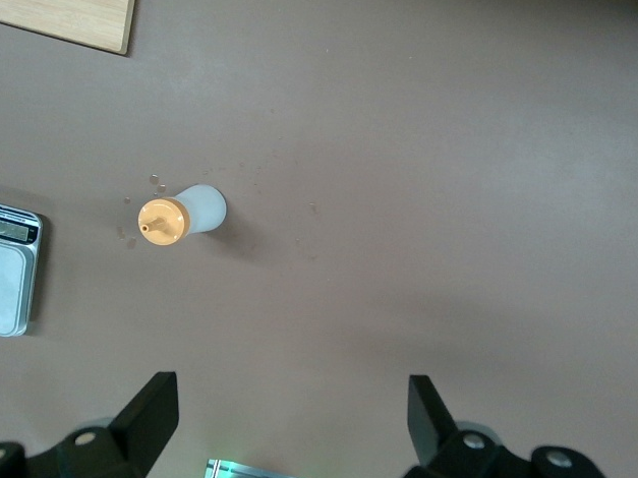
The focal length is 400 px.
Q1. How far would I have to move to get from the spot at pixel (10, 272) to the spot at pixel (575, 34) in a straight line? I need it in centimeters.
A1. 89.3 cm.

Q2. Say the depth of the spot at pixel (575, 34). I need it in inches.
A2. 21.7 in.

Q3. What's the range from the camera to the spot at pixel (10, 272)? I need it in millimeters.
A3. 588 mm.

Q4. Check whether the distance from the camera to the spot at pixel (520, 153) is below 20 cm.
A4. No.

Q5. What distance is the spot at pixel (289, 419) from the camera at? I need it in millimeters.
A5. 664 mm.

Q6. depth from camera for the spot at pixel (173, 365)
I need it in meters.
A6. 0.651 m.

